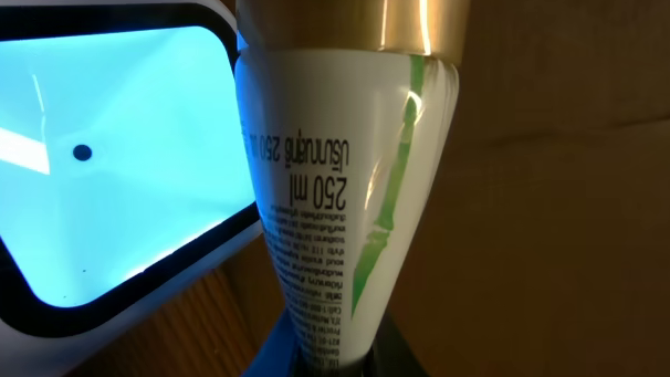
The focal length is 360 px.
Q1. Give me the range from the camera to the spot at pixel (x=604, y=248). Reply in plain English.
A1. The depth is 184 mm.

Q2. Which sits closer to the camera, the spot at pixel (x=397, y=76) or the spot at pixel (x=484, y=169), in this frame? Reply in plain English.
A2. The spot at pixel (x=397, y=76), I think.

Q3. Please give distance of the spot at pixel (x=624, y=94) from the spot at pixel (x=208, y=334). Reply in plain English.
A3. I get 251 mm.

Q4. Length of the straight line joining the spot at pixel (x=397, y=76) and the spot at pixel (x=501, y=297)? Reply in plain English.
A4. About 197 mm apart.

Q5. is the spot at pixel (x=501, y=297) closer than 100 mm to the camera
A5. no

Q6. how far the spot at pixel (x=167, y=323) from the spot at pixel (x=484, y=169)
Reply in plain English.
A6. It comes to 185 mm.

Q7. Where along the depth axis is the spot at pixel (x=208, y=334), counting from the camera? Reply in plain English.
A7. Maybe 219 mm.

